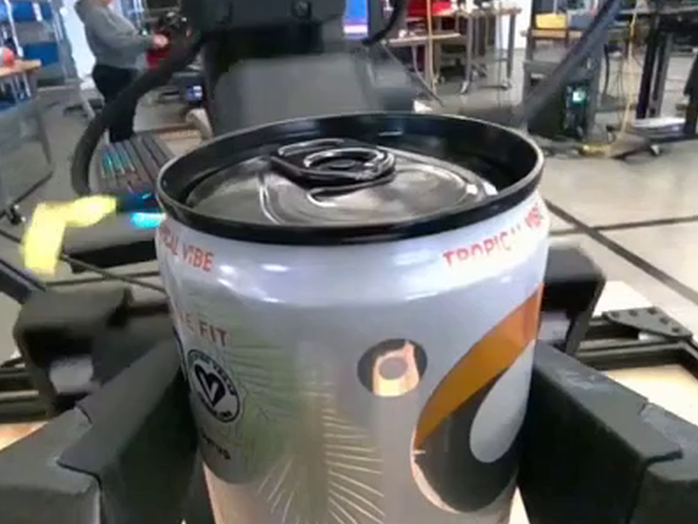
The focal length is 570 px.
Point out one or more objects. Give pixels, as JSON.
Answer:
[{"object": "person", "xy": [99, 25]}]

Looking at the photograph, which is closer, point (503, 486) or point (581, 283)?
point (503, 486)

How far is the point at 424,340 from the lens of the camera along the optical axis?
0.223 feet

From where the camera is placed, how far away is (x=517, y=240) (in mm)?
72

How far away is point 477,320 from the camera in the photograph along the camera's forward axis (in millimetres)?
70

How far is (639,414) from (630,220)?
3.51 m

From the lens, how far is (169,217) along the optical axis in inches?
2.93

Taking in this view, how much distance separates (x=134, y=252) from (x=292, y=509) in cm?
89.2

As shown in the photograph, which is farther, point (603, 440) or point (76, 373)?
point (76, 373)

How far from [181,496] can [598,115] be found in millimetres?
5290

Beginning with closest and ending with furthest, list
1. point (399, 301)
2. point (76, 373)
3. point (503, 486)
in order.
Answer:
point (399, 301) → point (503, 486) → point (76, 373)

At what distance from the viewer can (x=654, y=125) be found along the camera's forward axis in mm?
4505

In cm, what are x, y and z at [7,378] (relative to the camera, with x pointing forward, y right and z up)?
(61.7, -39.6, -13.6)

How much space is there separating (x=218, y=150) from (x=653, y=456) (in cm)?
7.1

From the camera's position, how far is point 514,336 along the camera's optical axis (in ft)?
0.25

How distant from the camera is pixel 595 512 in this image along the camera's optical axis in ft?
0.24

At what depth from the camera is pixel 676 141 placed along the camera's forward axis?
4544 mm

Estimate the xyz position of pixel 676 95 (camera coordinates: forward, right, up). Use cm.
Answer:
(475.5, 252.0, 129.4)
